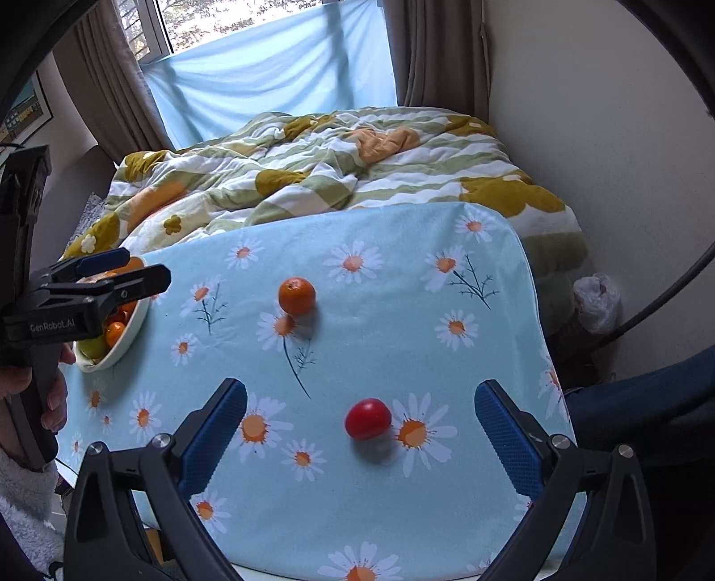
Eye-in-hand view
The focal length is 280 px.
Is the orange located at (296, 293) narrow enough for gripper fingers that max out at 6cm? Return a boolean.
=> True
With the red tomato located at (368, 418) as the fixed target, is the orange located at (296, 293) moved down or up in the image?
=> down
